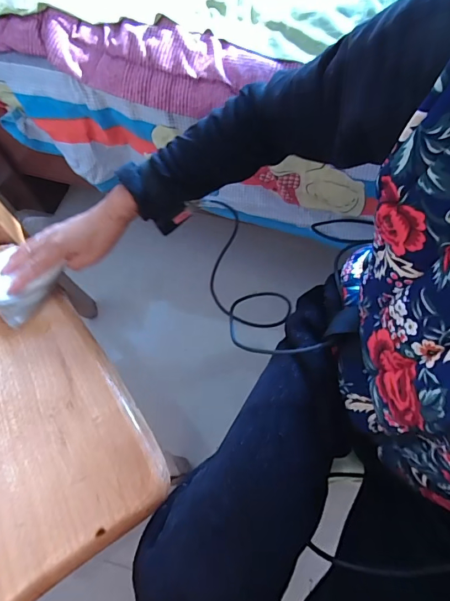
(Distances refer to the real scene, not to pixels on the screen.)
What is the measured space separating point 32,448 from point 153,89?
444 mm

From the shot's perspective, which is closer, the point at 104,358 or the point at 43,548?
the point at 43,548

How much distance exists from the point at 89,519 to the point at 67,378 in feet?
0.434

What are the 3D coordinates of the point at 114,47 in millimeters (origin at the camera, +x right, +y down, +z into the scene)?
(-152, -345, 492)

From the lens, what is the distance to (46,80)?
544 millimetres

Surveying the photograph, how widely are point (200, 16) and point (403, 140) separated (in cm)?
46.7

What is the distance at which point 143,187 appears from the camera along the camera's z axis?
15.95 inches

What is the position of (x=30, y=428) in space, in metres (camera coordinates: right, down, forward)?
(-0.201, 0.125, 0.437)

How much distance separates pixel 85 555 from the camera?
402 mm

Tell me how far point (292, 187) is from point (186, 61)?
246 millimetres

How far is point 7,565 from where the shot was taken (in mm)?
400

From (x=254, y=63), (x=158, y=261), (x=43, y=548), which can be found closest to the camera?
(x=43, y=548)

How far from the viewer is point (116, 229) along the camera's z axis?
43.5 cm

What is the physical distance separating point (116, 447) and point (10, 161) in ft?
2.185

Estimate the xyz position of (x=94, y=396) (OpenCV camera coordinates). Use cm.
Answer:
(-13.8, 9.5, 44.6)

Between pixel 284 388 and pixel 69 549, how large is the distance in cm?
24.7

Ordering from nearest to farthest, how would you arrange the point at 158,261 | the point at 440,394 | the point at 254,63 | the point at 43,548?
the point at 440,394
the point at 43,548
the point at 254,63
the point at 158,261

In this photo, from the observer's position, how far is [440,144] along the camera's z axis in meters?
0.184

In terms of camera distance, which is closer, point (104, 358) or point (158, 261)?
point (104, 358)

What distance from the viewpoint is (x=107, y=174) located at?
68.0 cm

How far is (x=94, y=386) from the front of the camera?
17.72 inches

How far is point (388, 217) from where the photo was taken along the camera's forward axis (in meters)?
0.237

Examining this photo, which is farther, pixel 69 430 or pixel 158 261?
pixel 158 261
